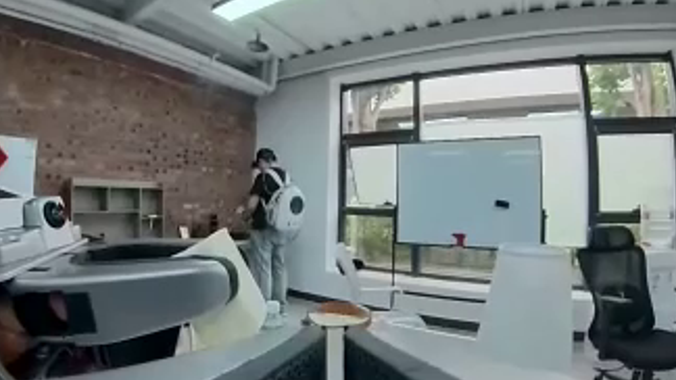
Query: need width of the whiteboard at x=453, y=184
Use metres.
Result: 1.177
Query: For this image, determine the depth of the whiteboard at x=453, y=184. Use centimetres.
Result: 253.3
